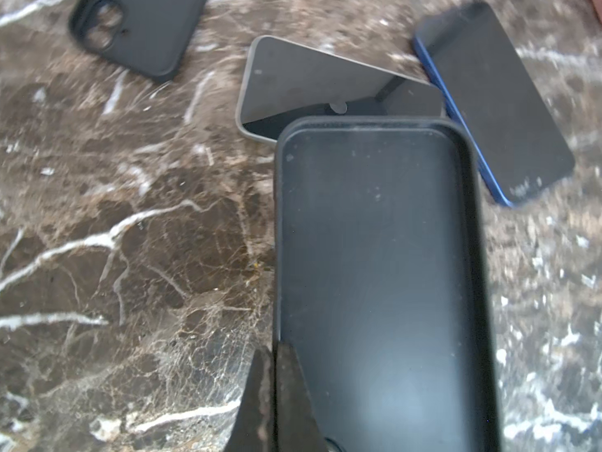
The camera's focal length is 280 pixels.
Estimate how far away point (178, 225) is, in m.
0.181
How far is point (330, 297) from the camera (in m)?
0.102
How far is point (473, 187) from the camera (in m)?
0.104
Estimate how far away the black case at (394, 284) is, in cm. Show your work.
Physical size ≈ 7.7 cm
Opposite edges: (276, 284), (486, 284)
Size in pixels = 486 − 276 = 210 px
Distance from the camera = focal length × physical size ÷ size in pixels = 280 × 7.7 ÷ 210 = 10.3 cm
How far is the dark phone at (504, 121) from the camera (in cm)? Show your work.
Physical size ≈ 14.5 cm
Opposite edges: (445, 12), (541, 190)
Size in pixels = √((541 − 445)² + (190 − 12)²) = 202 px
Distance from the camera = focal length × physical size ÷ size in pixels = 280 × 14.5 ÷ 202 = 20.1 cm
